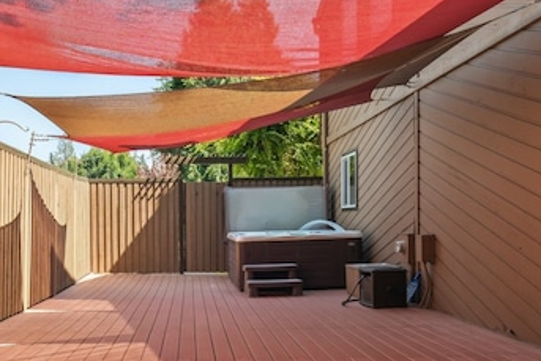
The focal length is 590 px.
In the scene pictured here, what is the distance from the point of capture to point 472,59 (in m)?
5.54

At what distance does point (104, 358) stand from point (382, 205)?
4990 millimetres

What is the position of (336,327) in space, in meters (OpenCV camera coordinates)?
(0.58, 1.31, 5.29)

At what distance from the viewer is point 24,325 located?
17.0ft

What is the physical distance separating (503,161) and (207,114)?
7.99ft

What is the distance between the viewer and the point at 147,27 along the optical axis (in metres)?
3.33

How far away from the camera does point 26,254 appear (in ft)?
20.8

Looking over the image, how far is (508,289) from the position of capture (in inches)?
192

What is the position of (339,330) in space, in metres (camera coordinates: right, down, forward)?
(0.59, 1.30, 5.12)

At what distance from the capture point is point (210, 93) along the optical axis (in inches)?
186

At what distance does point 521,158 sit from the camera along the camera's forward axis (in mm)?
4714

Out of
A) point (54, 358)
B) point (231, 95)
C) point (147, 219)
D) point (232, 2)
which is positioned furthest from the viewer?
point (147, 219)

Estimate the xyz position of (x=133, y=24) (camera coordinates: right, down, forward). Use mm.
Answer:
(-766, -861, 3295)

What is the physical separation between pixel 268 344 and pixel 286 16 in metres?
2.38

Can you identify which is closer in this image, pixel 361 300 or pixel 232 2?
pixel 232 2

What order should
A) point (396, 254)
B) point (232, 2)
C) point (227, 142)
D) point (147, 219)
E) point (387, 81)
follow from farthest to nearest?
point (227, 142) > point (147, 219) > point (396, 254) > point (387, 81) > point (232, 2)

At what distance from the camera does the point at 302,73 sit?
4.36 m

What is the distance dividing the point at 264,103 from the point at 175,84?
12.0 metres

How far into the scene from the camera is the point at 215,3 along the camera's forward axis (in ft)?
10.5

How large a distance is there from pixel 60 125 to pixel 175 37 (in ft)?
7.58

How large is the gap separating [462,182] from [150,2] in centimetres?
363

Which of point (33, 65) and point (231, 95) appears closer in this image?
point (33, 65)
